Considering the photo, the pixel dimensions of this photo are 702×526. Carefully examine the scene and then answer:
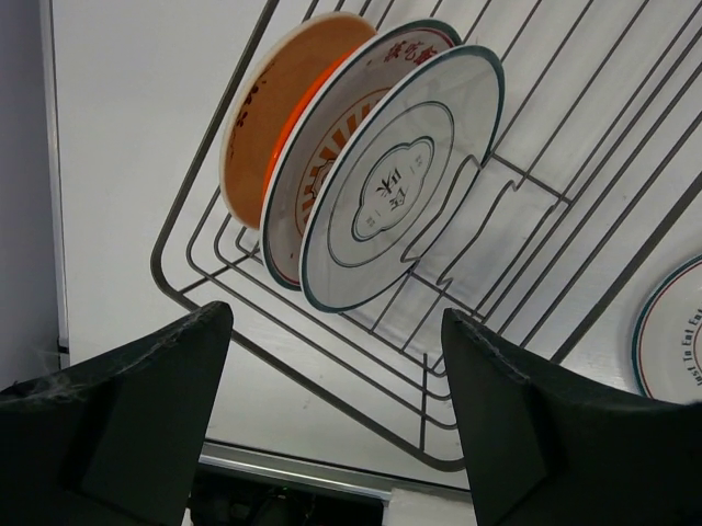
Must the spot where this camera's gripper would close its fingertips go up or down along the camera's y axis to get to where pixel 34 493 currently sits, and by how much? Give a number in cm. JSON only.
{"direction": "down", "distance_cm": 1.7}

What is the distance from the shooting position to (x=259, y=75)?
0.23 meters

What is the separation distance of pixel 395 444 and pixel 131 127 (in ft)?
1.25

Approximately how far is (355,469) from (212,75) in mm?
388

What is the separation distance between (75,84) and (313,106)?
30.7 centimetres

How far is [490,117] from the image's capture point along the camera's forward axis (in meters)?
0.28

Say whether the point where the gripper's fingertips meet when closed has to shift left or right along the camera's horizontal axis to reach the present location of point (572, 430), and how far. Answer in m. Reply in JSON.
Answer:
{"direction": "right", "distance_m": 0.037}

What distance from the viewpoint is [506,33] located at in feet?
1.04

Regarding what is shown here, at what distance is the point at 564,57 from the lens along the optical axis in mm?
315

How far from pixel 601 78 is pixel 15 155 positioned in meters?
0.51

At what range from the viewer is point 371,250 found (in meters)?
0.31

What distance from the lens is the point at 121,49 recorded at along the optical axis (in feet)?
1.23

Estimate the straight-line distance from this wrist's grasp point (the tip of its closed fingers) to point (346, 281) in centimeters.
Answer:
14.3

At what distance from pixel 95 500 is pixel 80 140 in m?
0.42

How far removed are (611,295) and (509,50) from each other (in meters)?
0.21

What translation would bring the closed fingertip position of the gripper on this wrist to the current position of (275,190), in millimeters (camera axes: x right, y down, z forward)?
(-32, -56, 68)

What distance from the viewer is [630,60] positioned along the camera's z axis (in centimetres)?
31.0

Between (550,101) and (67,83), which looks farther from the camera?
(67,83)

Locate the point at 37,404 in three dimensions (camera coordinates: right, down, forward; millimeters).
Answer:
(-44, 19, 60)

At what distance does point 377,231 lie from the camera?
0.30 m

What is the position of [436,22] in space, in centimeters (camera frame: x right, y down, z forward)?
(4.4, -12.7, 22.1)

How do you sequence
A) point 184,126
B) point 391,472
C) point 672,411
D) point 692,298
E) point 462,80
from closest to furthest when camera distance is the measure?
point 672,411, point 462,80, point 692,298, point 184,126, point 391,472

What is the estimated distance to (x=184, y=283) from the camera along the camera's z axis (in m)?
0.41

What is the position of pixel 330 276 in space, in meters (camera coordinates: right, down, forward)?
(-0.013, 0.006, 0.269)

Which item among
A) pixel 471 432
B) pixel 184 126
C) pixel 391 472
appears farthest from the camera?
pixel 391 472

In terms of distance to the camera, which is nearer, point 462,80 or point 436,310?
point 462,80

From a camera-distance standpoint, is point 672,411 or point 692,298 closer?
point 672,411
